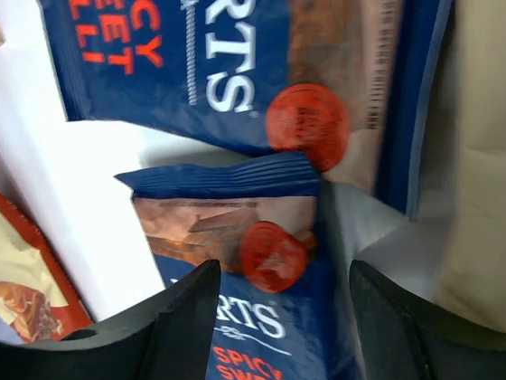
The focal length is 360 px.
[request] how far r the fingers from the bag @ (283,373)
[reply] 6 cm
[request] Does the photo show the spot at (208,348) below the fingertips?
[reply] yes
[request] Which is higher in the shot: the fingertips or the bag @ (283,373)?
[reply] the fingertips
